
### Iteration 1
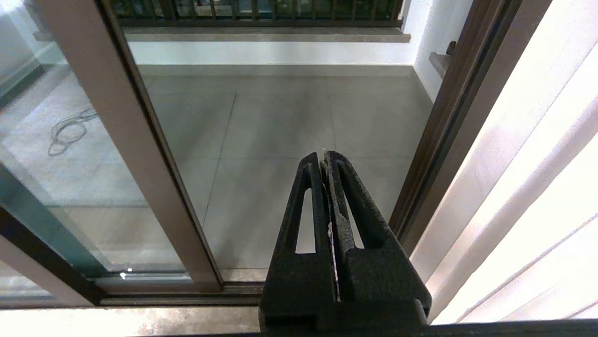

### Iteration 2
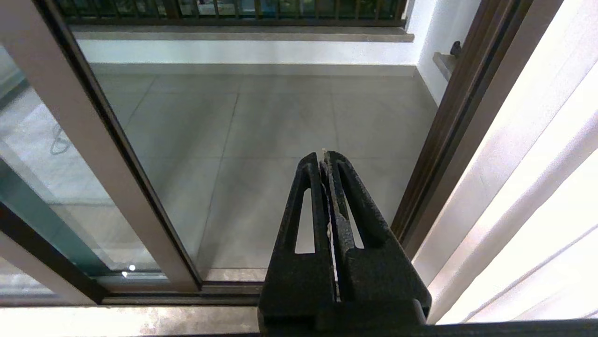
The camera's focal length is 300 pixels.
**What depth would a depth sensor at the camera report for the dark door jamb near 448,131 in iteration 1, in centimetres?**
49.6

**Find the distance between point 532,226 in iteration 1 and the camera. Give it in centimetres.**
37.0

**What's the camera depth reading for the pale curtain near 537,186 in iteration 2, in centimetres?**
35.8

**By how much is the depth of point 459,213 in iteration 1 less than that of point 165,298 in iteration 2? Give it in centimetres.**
56.6

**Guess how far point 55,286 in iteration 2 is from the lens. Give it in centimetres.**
94.9

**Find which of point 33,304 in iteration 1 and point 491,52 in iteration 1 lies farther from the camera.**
point 33,304 in iteration 1

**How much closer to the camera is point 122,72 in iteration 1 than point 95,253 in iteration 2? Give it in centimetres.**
51.4

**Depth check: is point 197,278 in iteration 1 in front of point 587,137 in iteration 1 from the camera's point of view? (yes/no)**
No

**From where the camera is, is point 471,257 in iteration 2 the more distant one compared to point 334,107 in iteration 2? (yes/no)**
No

